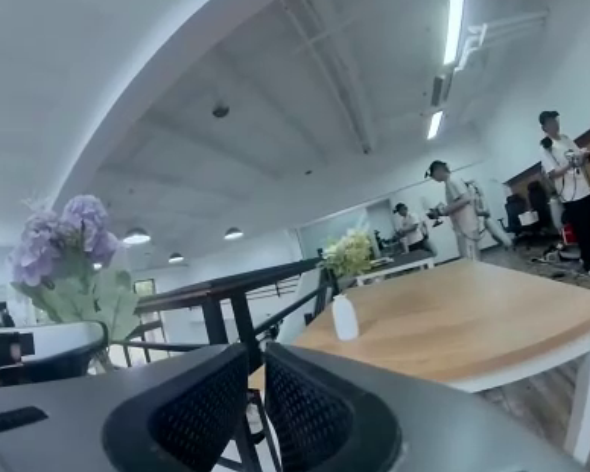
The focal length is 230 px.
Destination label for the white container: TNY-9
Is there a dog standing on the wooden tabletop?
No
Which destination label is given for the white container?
The white container's destination label is TNY-9.
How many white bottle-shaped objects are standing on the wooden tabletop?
One
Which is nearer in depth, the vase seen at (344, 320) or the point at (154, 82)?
The vase seen at (344, 320)
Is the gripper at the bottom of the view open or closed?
Slightly open
